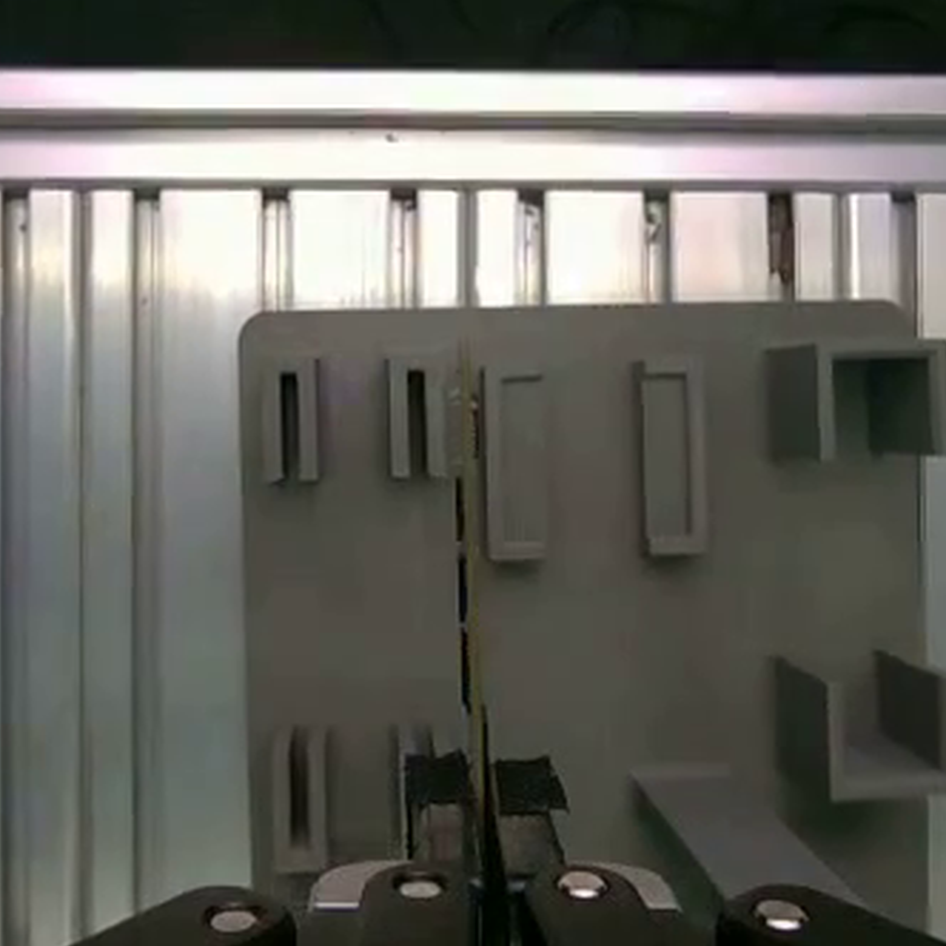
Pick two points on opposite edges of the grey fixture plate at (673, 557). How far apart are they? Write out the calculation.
Real span: about 20.8 cm
Edge pixels: (248, 623), (921, 609)
Apparent span = sqrt((921 - 248)^2 + (623 - 609)^2) = 673 px
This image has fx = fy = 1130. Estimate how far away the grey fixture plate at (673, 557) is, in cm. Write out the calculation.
Distance = focal length * real span / apparent span = 1130 * 20.8 / 673 = 34.9 cm
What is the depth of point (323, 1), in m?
1.193
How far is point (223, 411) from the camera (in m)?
0.348
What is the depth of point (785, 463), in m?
0.348
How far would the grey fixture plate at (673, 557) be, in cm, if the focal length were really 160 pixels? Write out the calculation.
Distance = focal length * real span / apparent span = 160 * 20.8 / 673 = 4.9 cm
